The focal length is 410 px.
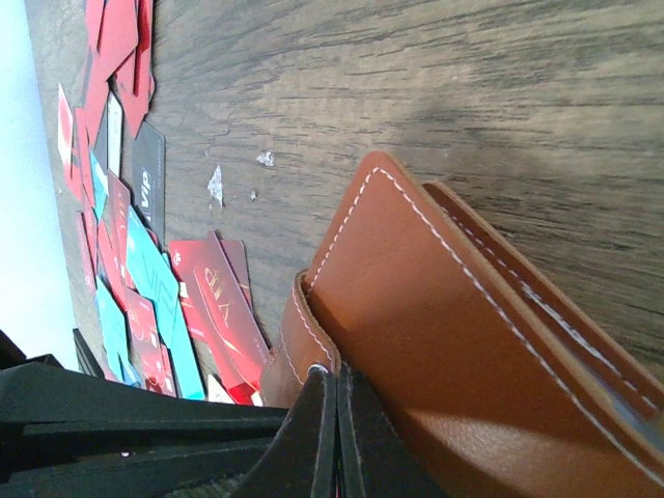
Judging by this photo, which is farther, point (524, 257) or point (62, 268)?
point (62, 268)

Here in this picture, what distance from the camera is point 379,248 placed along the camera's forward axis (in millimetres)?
82

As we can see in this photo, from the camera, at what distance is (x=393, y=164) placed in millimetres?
76

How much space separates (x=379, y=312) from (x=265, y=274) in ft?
0.25

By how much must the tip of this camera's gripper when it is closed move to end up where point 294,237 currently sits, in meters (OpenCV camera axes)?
(-0.013, -0.038, 0.039)

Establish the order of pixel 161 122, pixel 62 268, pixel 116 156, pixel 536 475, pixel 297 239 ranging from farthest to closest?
1. pixel 62 268
2. pixel 116 156
3. pixel 161 122
4. pixel 297 239
5. pixel 536 475

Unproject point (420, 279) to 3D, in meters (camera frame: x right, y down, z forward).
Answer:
(0.016, 0.006, 0.073)

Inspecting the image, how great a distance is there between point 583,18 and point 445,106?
0.03 meters

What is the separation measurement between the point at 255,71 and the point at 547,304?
0.379 feet

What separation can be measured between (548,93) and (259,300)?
12.1 cm

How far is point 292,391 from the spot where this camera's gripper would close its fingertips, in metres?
0.03

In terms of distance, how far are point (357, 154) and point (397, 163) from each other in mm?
32

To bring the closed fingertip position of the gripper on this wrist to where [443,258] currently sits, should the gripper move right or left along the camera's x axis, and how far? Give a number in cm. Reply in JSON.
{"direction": "right", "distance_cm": 1.8}

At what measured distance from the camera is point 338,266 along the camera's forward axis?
94 mm

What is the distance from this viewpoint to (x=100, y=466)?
8.9 centimetres

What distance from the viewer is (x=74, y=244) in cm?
49.6

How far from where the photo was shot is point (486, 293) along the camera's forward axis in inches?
2.48

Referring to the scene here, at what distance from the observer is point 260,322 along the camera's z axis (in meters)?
0.16

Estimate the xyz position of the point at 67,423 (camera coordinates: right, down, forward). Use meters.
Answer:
(-0.063, 0.042, 0.096)

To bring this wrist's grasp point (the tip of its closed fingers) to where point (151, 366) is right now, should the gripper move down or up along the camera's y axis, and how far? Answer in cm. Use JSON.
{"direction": "down", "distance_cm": 5.1}

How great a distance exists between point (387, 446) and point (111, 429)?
73 millimetres

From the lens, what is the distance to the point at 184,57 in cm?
17.7

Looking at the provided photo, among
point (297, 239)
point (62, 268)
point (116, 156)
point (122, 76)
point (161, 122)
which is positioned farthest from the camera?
point (62, 268)

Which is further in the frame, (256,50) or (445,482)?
(256,50)

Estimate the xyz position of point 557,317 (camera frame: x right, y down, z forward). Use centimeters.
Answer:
(3.8, 1.1, 6.6)

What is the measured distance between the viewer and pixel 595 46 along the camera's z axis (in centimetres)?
6.3

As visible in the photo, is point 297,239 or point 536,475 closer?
point 536,475
